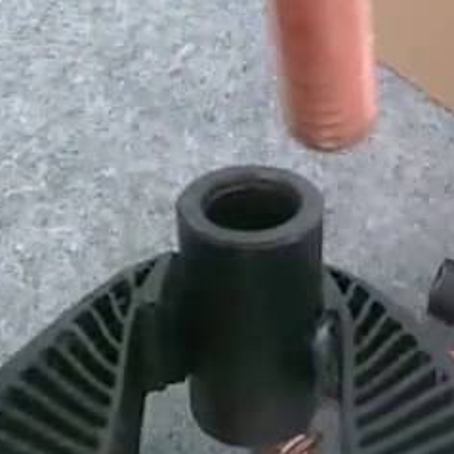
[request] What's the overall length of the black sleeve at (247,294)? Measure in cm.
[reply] 4.3
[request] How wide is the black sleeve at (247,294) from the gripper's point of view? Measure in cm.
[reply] 2.2
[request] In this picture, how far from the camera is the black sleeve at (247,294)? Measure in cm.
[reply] 11.6
